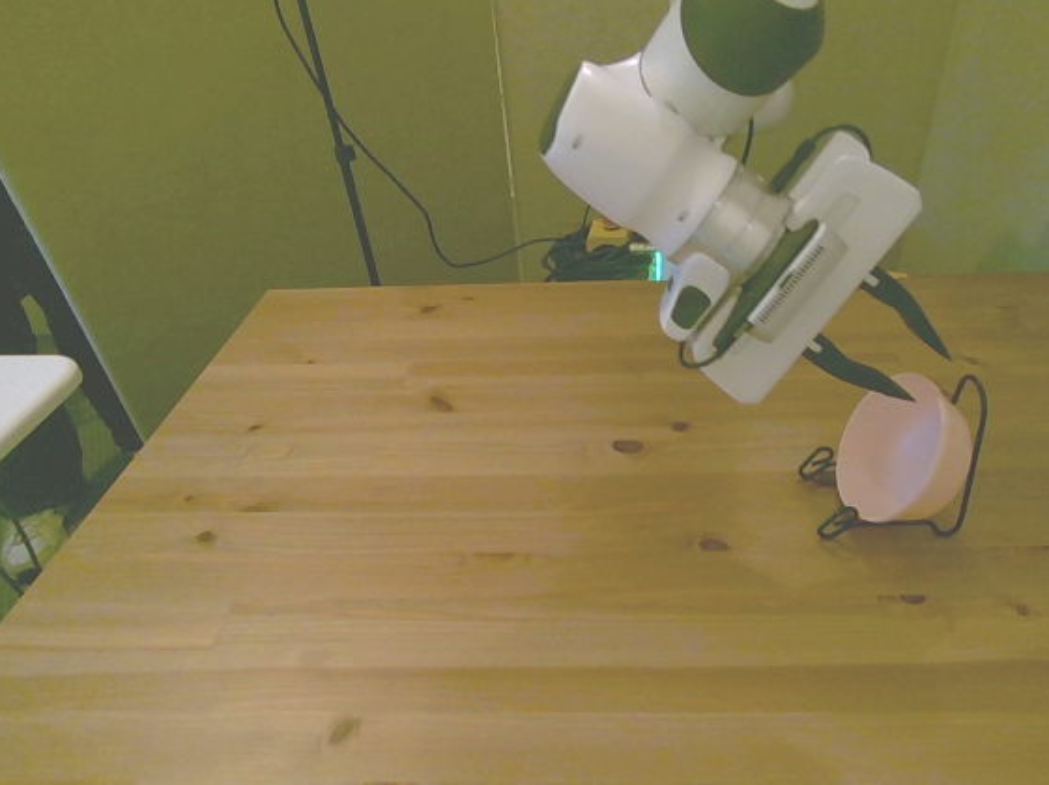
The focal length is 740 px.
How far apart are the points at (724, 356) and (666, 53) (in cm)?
22.0
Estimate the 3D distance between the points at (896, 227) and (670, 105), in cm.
18.1
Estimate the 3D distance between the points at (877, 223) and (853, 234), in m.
0.018
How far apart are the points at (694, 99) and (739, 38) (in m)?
0.060
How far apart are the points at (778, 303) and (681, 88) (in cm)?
16.8
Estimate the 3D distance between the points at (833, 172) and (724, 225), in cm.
8.6
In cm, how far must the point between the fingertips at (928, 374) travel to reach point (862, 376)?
5.3
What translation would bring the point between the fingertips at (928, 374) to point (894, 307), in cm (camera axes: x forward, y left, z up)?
-2.5, 3.6, 5.1
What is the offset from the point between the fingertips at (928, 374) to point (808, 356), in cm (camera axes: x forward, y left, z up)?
-0.9, 9.4, 1.5
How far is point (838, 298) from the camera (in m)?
0.536
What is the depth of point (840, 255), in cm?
52.6
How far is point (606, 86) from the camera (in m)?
0.498
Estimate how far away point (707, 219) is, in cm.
50.0
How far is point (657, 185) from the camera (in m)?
0.496
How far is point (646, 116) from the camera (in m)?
0.497
